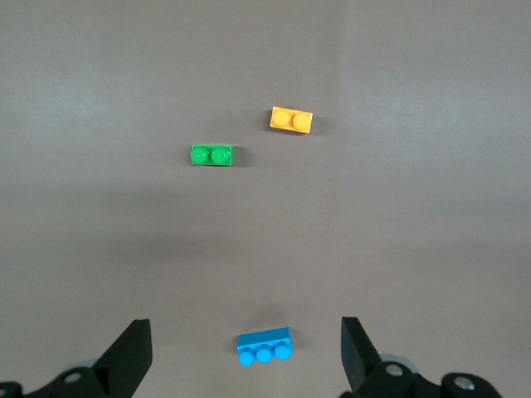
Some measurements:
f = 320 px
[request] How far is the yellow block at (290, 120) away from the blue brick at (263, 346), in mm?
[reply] 383 millimetres
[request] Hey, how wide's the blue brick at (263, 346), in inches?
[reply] 2.1 inches
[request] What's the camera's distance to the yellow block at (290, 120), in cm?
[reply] 49.8 centimetres
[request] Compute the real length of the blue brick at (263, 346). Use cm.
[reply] 9.7 centimetres
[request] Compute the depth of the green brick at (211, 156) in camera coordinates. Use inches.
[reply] 19.5 inches
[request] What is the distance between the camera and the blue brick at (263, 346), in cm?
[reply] 55.6 centimetres
